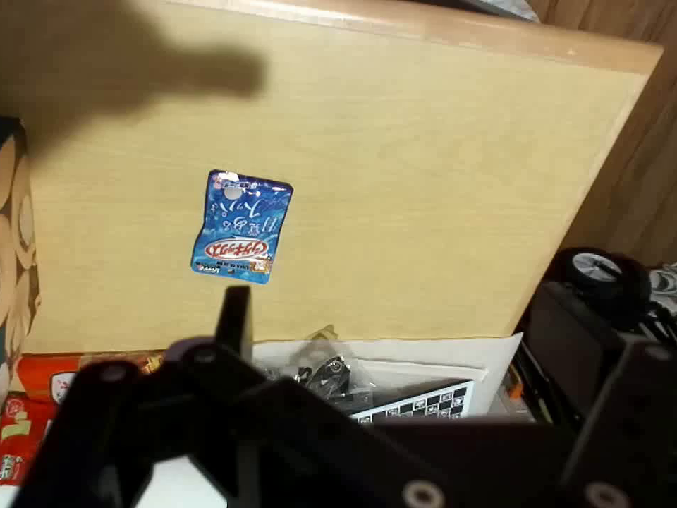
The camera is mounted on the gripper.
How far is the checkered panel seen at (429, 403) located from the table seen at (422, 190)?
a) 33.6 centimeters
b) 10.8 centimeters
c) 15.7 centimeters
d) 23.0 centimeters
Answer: a) 33.6 centimeters
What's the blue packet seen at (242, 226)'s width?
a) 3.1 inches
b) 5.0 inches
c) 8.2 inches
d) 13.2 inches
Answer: a) 3.1 inches
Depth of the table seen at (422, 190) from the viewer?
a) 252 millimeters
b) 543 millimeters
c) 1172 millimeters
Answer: b) 543 millimeters
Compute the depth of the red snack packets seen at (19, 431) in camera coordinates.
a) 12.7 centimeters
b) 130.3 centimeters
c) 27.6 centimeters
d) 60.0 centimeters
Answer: d) 60.0 centimeters
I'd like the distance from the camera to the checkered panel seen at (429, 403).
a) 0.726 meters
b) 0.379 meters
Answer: a) 0.726 meters
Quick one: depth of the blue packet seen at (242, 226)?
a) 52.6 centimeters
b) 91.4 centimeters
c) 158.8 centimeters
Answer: a) 52.6 centimeters
